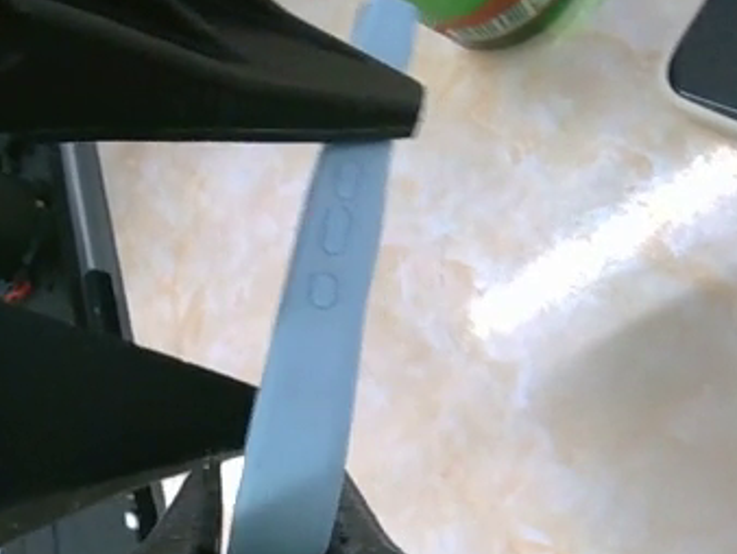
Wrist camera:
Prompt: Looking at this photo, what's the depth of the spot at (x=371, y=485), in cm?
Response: The spot at (x=371, y=485) lies at roughly 32.0 cm from the camera.

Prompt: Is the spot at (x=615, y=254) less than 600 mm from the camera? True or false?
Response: true

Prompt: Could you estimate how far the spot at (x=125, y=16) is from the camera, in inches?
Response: The spot at (x=125, y=16) sits 5.2 in from the camera.

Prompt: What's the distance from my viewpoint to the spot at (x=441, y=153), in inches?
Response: The camera sees the spot at (x=441, y=153) at a depth of 13.4 in.

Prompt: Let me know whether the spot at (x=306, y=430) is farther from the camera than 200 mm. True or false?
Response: false

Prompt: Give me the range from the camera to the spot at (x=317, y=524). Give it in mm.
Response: The spot at (x=317, y=524) has a depth from the camera of 104 mm.

